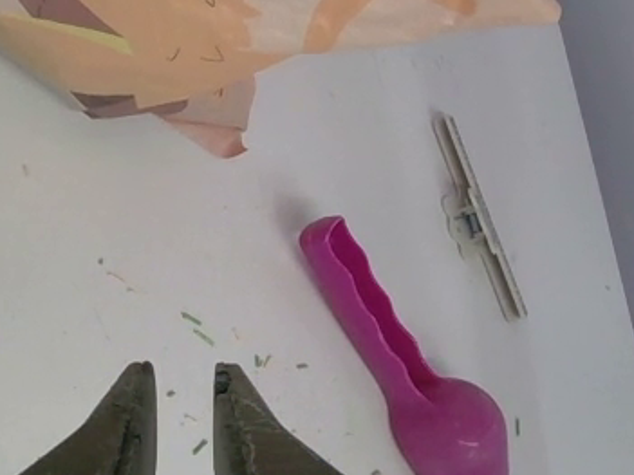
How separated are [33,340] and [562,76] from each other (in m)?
0.580

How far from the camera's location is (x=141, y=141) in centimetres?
36.1

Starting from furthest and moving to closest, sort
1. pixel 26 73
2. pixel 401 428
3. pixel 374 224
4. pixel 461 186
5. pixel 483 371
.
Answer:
pixel 461 186
pixel 483 371
pixel 374 224
pixel 401 428
pixel 26 73

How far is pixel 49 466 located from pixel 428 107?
0.494m

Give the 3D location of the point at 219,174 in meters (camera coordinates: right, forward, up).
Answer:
(-0.051, 0.392, 0.032)

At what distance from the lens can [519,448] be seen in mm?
520

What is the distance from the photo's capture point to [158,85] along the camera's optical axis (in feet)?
1.013

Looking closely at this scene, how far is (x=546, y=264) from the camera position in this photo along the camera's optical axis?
0.616m

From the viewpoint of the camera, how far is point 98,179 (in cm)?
33.6

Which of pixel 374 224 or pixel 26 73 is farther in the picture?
pixel 374 224

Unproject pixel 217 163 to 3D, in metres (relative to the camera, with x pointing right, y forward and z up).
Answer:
(-0.052, 0.394, 0.037)

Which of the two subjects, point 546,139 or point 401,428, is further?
point 546,139

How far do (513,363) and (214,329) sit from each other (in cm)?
25.9

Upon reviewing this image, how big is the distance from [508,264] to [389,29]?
0.311 meters

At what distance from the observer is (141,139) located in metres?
0.361

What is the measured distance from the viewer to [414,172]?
522 millimetres

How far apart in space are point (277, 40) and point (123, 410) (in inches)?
8.02

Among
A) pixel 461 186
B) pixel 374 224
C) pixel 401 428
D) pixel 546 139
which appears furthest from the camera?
pixel 546 139

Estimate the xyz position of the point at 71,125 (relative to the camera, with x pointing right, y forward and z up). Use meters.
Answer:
(-0.109, 0.334, 0.050)

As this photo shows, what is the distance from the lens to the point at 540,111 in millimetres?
684

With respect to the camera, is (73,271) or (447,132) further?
(447,132)

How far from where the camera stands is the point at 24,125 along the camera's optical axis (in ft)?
1.037

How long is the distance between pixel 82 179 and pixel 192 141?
0.071 meters
